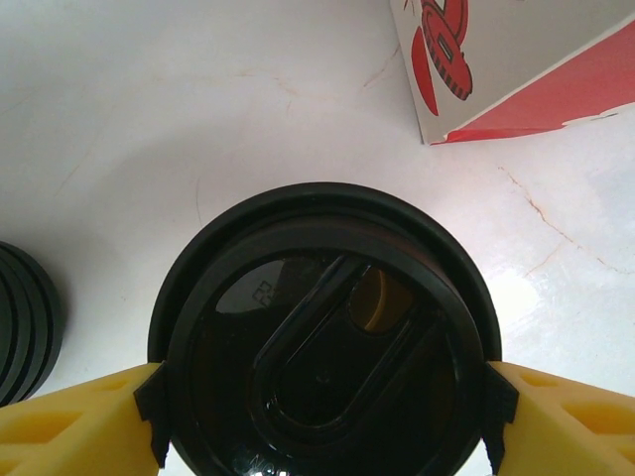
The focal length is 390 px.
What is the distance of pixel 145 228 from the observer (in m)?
0.206

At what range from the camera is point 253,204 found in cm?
10.0

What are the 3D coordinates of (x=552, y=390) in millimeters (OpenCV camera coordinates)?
(45, 29, 74)

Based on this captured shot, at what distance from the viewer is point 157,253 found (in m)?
0.206

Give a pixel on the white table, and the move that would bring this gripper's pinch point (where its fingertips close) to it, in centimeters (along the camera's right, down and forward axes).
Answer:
[150,119], offset (-8.9, -9.6, 10.9)

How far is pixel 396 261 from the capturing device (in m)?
0.087

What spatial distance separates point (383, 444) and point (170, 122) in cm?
18.0

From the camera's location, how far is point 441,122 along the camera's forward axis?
17.0cm

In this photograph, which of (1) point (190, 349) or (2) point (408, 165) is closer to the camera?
(1) point (190, 349)

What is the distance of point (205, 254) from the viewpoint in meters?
0.103

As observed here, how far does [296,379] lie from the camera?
9.7 centimetres

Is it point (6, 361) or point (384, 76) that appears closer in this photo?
point (6, 361)

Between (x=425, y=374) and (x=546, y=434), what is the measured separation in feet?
0.099

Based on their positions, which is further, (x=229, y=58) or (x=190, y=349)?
(x=229, y=58)

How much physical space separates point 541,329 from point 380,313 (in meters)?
0.154

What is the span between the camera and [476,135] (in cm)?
18.2

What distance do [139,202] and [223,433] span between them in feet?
0.482

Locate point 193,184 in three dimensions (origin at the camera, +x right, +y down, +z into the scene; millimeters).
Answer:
(-65, -27, 204)
